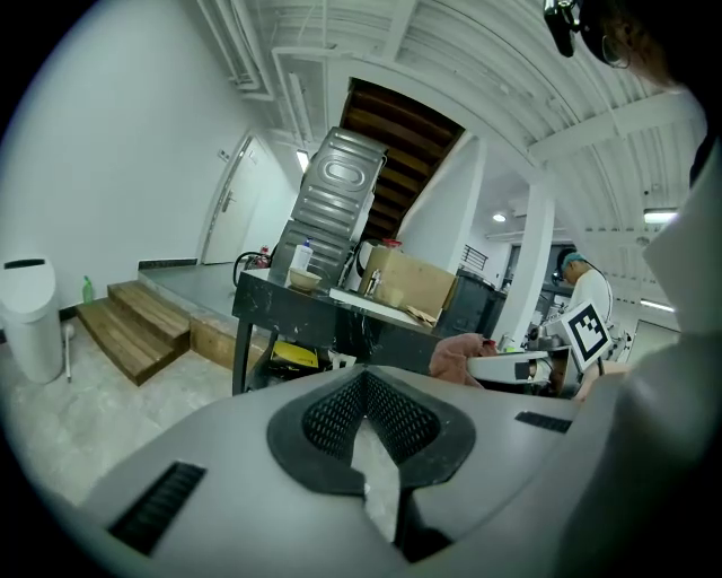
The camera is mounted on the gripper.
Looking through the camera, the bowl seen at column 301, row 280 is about 0.53 m away.
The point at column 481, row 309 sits 1.60 m from the camera.
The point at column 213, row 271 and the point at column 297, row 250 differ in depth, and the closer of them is the point at column 297, row 250.
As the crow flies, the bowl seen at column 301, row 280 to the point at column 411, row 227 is 2.40 m.
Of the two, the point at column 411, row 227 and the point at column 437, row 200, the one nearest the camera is the point at column 437, row 200.
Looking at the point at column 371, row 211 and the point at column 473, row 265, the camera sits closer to the point at column 371, row 211.
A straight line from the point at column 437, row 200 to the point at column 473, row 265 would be 4.37 m long.
